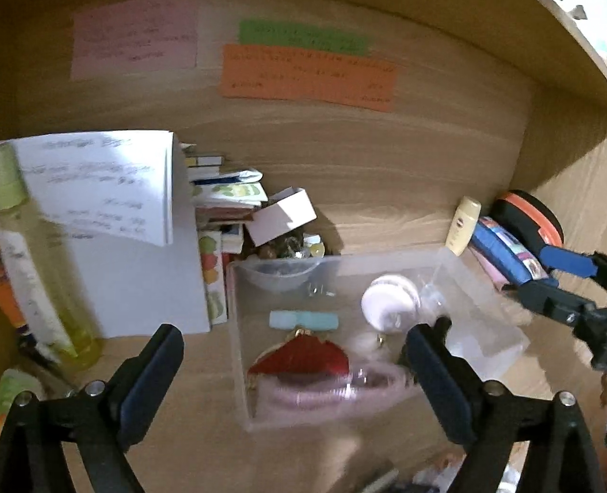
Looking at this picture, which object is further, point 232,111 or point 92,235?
point 232,111

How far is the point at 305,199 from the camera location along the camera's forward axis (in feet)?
0.995

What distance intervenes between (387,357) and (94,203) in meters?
0.296

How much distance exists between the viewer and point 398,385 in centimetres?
18.4

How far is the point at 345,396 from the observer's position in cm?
17.9

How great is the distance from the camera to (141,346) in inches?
10.09

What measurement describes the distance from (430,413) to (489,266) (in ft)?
0.986

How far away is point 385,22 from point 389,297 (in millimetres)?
325

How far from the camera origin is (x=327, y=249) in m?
0.426

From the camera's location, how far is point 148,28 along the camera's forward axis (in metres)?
0.211

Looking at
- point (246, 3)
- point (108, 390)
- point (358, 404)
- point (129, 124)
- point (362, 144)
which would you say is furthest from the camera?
point (362, 144)

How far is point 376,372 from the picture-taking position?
0.199m

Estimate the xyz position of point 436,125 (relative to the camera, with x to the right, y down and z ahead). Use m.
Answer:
(0.195, -0.176, 0.370)

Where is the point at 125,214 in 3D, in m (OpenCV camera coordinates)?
(-0.110, -0.020, 0.156)

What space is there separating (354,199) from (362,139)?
3.42 inches

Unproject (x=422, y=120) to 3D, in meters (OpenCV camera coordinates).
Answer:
(0.167, -0.176, 0.359)

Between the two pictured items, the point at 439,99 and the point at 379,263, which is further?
the point at 439,99

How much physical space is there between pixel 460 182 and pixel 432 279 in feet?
0.653

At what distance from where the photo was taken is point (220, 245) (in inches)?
10.20

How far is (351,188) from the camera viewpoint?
392mm

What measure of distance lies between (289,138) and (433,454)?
36.6 centimetres

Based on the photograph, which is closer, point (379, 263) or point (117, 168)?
point (117, 168)

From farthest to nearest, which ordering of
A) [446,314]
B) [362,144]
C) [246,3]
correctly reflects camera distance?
[362,144] > [446,314] > [246,3]
